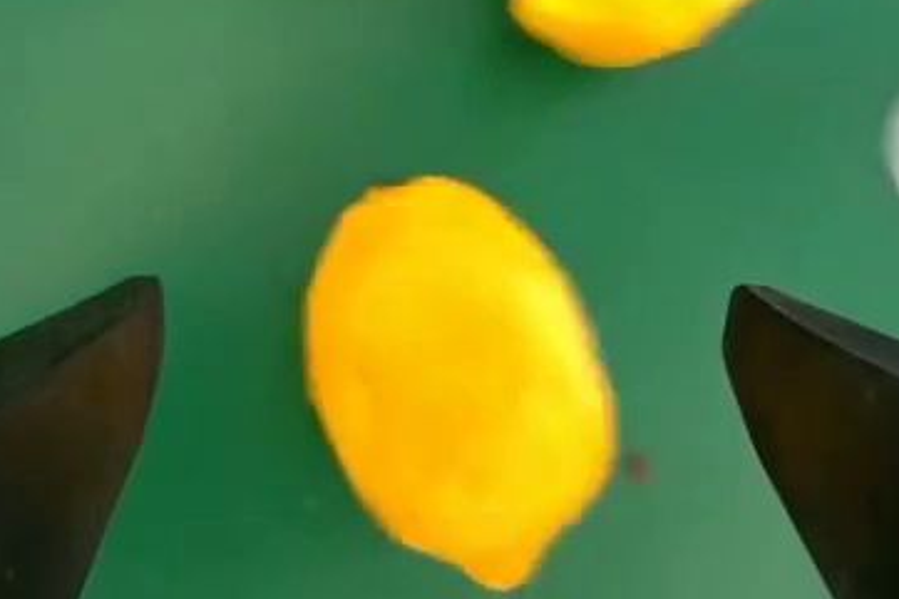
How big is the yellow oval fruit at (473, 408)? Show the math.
Physical size ≈ 6.7 cm
Edges: (366, 193), (544, 549)
Size in the image = √((544 - 366)² + (549 - 193)²) = 398 px
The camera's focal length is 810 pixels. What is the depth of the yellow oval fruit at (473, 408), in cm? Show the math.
Distance from the camera = focal length × physical size / size in the image = 810 × 6.7 / 398 = 13.6 cm
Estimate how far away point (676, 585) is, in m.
0.177
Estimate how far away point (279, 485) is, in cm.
16.0
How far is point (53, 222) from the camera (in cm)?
15.7
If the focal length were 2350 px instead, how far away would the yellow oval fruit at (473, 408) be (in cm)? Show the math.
Distance from the camera = focal length × physical size / size in the image = 2350 × 6.7 / 398 = 39.6 cm
